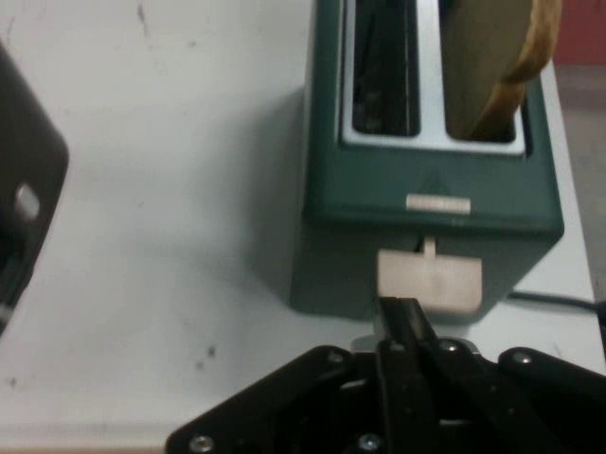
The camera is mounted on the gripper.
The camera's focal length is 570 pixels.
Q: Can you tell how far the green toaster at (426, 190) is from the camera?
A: Roughly 0.280 meters.
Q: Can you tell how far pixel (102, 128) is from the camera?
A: Roughly 0.483 meters.
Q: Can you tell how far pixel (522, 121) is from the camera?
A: Roughly 0.307 meters.
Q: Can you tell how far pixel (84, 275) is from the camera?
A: Roughly 0.422 meters.
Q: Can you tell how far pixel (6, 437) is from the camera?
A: Roughly 0.367 meters.
